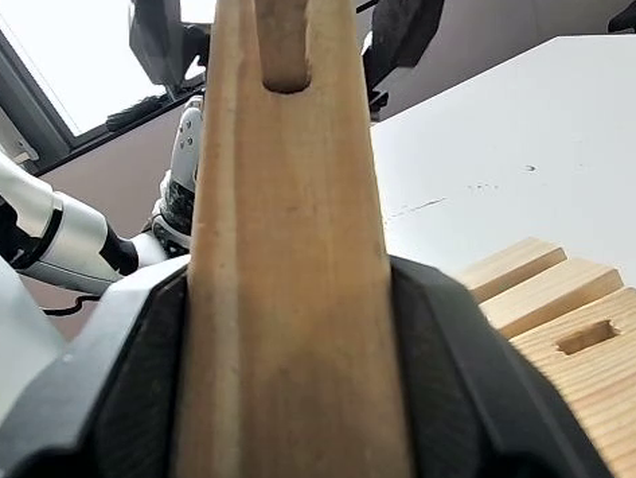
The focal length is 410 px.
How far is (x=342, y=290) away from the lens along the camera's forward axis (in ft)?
0.267

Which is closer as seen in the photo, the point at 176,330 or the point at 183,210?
the point at 176,330

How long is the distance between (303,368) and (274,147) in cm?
5.0

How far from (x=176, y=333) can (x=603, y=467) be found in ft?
0.220

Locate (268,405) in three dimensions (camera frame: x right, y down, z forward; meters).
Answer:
(-0.009, 0.029, 0.071)

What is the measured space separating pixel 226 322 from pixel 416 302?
0.036m

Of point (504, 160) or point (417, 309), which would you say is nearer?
point (417, 309)

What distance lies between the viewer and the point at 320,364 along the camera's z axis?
7.5cm

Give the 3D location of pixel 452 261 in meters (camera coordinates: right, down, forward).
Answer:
(0.131, 0.022, 0.403)

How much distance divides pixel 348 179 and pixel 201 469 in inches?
2.48

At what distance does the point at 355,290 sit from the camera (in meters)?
0.081

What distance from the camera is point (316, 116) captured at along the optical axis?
9.8 cm

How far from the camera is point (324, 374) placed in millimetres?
74

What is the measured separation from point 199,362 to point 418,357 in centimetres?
4.0

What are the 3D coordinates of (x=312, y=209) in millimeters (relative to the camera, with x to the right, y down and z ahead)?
(-1, -6, 89)

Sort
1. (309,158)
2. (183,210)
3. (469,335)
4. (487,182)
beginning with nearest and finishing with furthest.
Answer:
(469,335)
(309,158)
(183,210)
(487,182)

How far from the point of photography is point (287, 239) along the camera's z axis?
0.086 metres

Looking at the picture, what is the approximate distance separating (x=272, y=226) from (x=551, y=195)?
420mm

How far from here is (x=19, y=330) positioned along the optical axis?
23.9 cm

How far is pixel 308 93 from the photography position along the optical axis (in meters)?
0.101

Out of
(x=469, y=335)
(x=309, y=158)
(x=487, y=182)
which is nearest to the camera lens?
(x=469, y=335)

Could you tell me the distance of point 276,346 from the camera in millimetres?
76

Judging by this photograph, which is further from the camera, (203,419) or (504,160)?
(504,160)
